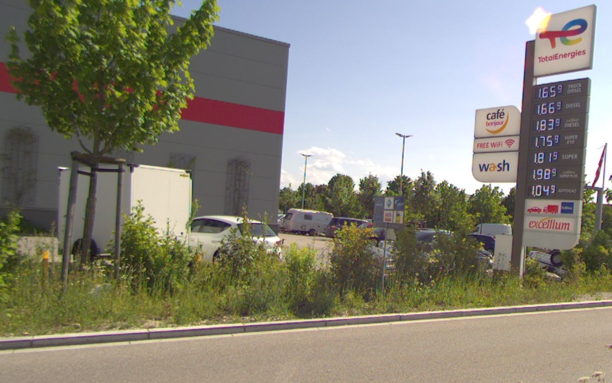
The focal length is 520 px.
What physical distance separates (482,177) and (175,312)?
8.92 m

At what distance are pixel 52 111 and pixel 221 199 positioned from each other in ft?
49.6

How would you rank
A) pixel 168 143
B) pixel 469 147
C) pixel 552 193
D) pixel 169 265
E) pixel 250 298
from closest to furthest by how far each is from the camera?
pixel 250 298 < pixel 169 265 < pixel 552 193 < pixel 469 147 < pixel 168 143

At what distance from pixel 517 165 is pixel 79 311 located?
9.95m

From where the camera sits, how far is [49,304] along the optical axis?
23.3 ft

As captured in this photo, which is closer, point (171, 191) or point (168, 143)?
point (171, 191)

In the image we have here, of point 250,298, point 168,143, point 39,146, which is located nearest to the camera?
point 250,298

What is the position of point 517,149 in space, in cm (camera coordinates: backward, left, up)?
(-1221, -518, 98)

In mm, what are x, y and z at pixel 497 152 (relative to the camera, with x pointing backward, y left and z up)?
(-12719, -4852, 963)

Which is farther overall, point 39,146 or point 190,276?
point 39,146

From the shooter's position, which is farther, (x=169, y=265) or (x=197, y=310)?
(x=169, y=265)

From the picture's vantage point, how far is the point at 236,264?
9.03 m

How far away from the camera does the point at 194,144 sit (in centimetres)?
2318

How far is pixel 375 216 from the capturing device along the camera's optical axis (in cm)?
842

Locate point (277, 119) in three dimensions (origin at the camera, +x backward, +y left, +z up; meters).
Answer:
(-24.68, 1.25, 3.18)

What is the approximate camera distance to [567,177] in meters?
11.2

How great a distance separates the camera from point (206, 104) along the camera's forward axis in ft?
76.8

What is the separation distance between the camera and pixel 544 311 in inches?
297

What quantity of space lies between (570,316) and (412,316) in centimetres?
253

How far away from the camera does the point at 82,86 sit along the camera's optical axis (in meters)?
7.51

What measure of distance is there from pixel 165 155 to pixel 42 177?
4523 millimetres

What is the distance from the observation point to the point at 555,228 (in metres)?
11.4

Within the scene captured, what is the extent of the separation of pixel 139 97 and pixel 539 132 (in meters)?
8.89
